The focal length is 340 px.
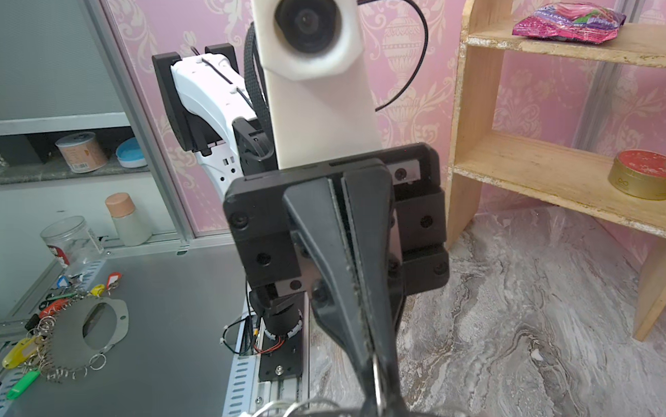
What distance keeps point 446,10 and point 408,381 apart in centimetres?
65.7

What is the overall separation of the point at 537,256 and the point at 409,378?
411 mm

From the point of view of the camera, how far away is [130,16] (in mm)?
681

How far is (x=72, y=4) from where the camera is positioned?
71.0cm

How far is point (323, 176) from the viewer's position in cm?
14.8

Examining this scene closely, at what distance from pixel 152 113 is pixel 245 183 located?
0.712 metres

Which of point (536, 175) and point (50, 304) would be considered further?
point (50, 304)

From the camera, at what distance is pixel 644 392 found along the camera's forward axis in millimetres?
461

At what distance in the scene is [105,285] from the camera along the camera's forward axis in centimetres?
79.9

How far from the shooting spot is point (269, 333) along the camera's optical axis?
2.098 ft

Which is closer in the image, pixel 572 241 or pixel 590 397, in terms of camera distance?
pixel 590 397

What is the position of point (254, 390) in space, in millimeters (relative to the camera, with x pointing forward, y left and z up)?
(567, 122, -276)

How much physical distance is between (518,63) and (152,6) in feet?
2.403

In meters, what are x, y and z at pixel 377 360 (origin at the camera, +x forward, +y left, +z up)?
(0.092, -0.013, -0.039)

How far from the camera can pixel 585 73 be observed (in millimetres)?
735

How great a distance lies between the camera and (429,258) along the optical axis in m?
0.166

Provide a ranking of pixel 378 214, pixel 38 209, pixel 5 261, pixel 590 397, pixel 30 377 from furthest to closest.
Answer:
pixel 5 261 → pixel 38 209 → pixel 30 377 → pixel 590 397 → pixel 378 214

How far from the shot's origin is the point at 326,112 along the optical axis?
0.154m

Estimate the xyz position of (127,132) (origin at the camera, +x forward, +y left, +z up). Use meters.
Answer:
(0.901, 0.478, 0.165)

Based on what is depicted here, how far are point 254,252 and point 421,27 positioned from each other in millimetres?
673

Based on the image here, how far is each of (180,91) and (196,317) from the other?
1.421 feet

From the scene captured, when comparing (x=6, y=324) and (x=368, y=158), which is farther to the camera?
(x=6, y=324)

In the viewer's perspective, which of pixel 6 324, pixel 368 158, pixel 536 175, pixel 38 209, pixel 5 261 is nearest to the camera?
pixel 368 158
